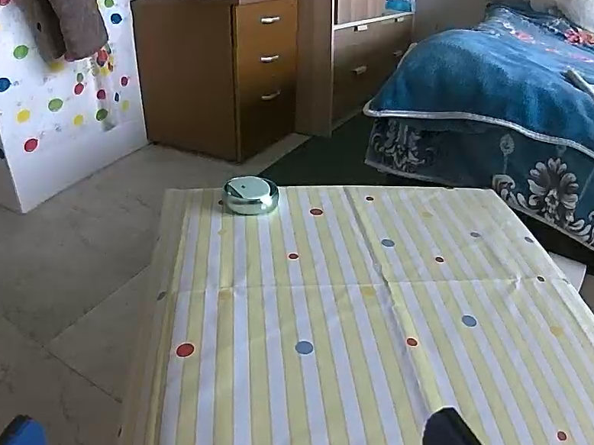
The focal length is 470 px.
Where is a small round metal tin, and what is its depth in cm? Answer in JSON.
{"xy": [250, 196], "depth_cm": 52.7}
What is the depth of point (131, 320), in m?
1.020
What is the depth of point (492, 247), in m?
0.474
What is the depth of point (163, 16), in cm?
137.1
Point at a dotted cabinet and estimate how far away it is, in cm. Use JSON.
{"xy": [20, 66], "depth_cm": 117.4}
